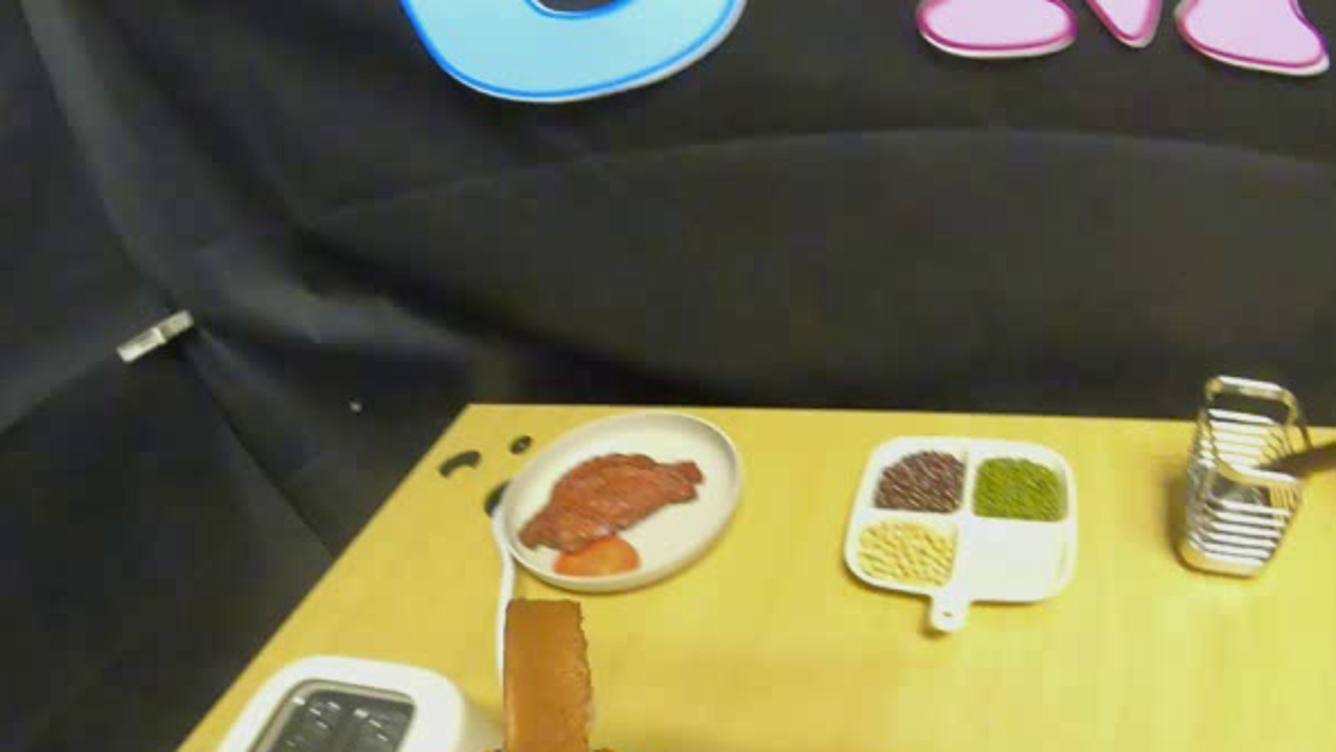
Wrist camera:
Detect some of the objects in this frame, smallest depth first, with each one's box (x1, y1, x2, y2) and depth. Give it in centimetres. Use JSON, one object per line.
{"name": "white divided tray", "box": [842, 436, 1079, 632], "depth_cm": 43.5}
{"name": "white plate", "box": [496, 411, 740, 592], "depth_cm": 58.1}
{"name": "red meat slice", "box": [521, 452, 700, 551], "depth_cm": 61.5}

